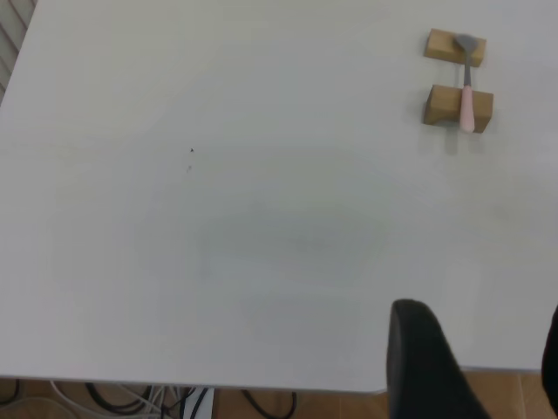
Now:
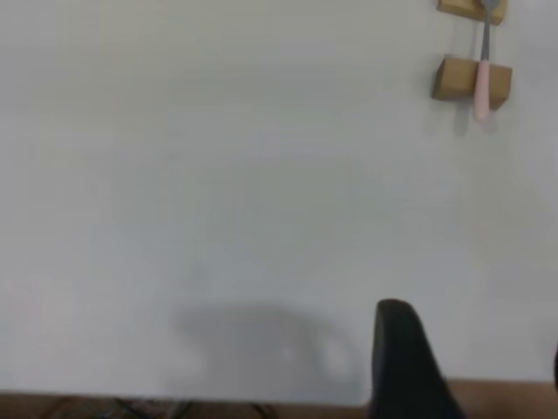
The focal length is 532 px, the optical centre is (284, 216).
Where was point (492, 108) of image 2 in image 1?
[477, 127]
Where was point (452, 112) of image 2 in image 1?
[443, 135]
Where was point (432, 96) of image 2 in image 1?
[423, 122]
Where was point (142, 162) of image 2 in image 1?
[161, 176]
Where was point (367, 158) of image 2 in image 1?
[367, 172]
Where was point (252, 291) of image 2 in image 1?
[261, 288]
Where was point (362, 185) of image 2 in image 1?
[363, 194]
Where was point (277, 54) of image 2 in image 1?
[285, 90]
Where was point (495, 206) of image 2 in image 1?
[489, 212]
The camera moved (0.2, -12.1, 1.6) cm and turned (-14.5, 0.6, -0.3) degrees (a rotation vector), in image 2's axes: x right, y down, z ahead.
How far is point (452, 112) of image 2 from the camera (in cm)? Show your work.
Match in image 1: (443, 135)
Lens distortion: small
Corrected for the turn = (443, 135) rotated by (14.5, -0.6, 0.3) degrees = (449, -10)
Shift in y = -10 - 112 = -122 px
Pixels from centre = -10 - 216 = -226 px
Depth = (focal length * move down - pixels from centre * move ahead) / shift = (532 * (-12.1) - (-226) * 1.6) / (-122) = (-6437.2 - (-361.6)) / (-122) = -6075.6 / (-122) = 49.8 cm
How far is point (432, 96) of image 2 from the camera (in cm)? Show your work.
Match in image 1: (423, 122)
Lens distortion: small
Corrected for the turn = (423, 122) rotated by (14.5, -0.6, 0.3) degrees = (429, -25)
Shift in y = -25 - 96 = -121 px
Pixels from centre = -25 - 216 = -241 px
Depth = (focal length * move down - pixels from centre * move ahead) / shift = (532 * (-12.1) - (-241) * 1.6) / (-121) = (-6437.2 - (-385.6)) / (-121) = -6051.6 / (-121) = 50.0 cm
